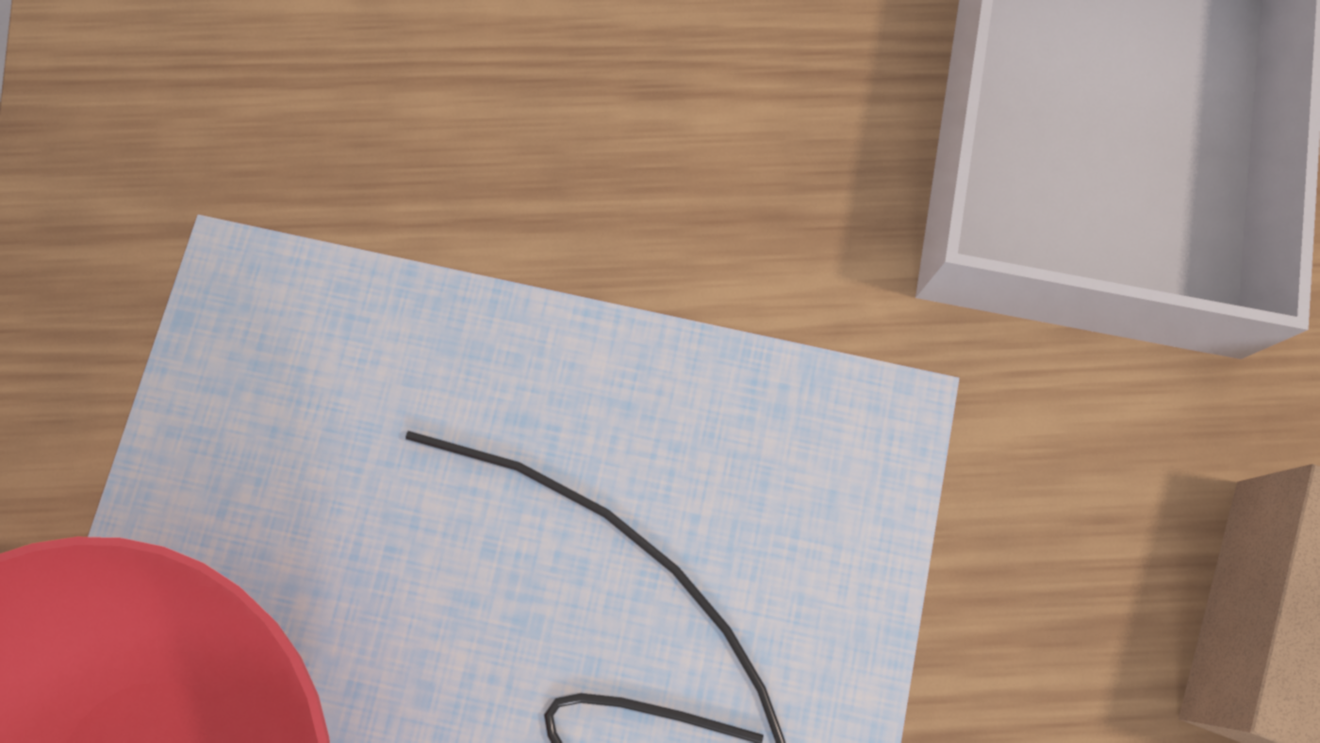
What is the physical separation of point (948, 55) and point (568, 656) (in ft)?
1.104

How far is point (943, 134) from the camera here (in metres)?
0.500

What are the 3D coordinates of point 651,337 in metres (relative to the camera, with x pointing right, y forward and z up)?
(-0.004, 0.485, 0.016)

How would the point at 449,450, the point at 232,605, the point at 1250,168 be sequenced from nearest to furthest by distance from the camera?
the point at 232,605, the point at 449,450, the point at 1250,168

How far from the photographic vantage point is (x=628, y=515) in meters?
0.466

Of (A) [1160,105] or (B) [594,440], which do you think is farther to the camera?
(A) [1160,105]

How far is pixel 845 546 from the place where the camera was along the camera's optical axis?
18.26 inches

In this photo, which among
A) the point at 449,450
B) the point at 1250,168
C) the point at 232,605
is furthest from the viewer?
the point at 1250,168

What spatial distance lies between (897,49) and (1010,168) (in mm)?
81

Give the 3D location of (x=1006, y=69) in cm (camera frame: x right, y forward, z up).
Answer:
(16.8, 51.4, 14.6)

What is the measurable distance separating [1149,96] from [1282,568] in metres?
0.231

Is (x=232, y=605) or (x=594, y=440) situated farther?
(x=594, y=440)

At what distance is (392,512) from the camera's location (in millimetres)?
466

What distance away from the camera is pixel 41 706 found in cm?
43.7

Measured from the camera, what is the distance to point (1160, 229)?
0.496 meters

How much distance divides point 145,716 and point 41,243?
0.727 feet

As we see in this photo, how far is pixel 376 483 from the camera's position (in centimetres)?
46.8

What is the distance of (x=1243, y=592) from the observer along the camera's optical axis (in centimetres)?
43.4

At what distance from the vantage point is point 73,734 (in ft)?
1.442

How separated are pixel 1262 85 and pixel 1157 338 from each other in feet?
0.455

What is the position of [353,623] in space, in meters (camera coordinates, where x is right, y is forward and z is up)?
(-0.131, 0.455, -0.108)

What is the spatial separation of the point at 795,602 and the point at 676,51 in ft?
0.879
